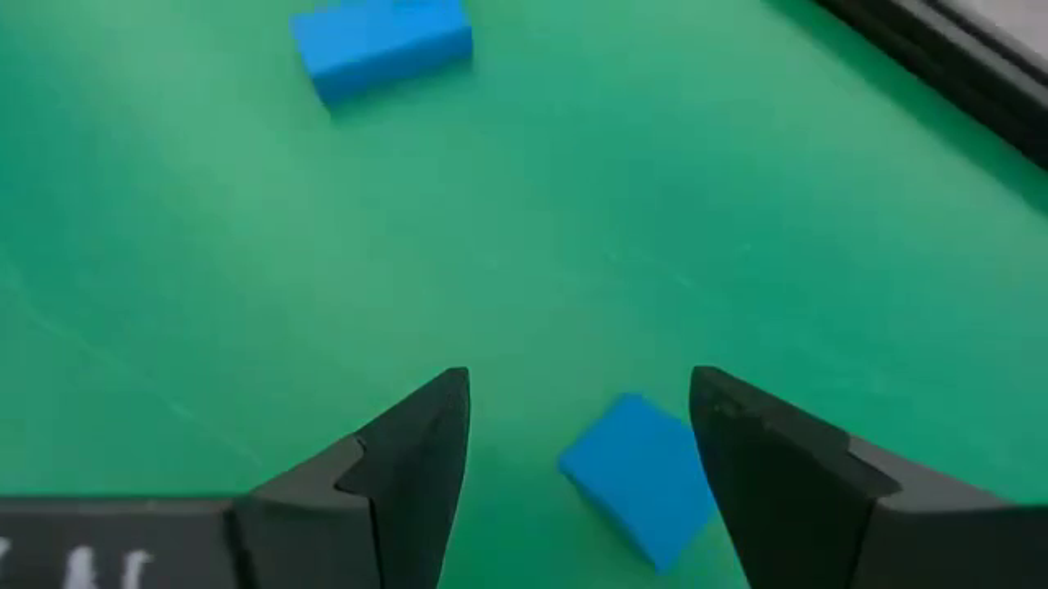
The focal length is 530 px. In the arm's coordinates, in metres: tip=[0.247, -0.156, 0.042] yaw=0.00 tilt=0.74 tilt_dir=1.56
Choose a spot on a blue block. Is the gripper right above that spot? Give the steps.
Blue block: at (642, 480)
Spot straight below the gripper: (560, 424)
Error right in the image: about 0.021 m
Error up in the image: about -0.016 m
Image right, in the arm's axes = (cos(yaw), sin(yaw)) = (cos(0.00), sin(0.00)) = (1.000, 0.000)
Image up, in the arm's axes = (-sin(yaw), cos(yaw)) = (0.000, 1.000)
Move = error right * image right + error up * image up = 0.021 * (1.000, 0.000) + (-0.016) * (0.000, 1.000) = (0.021, -0.016) m
Goal = tip + move = (0.247, -0.156) + (0.021, -0.016) = (0.268, -0.172) m
Distance to move = sqrt(0.021^2 + (-0.016)^2) = 0.026 m
Lined up (within 0.02 m)? 0.026 >= 0.02, so no
